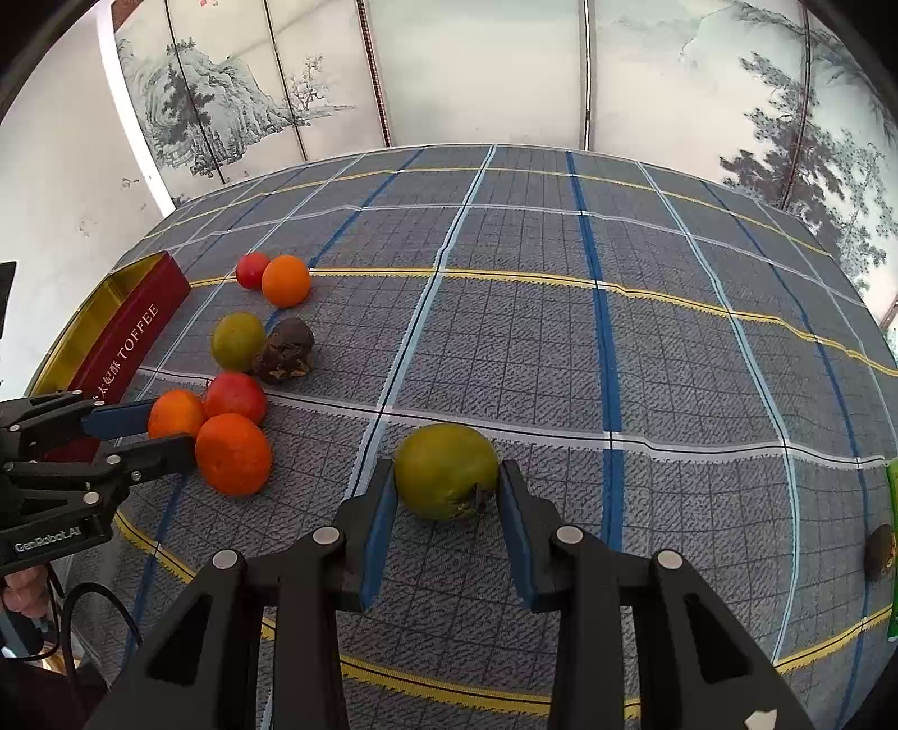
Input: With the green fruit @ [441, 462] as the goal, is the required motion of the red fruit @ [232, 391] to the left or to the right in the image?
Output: right
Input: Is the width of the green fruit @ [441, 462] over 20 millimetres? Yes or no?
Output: Yes
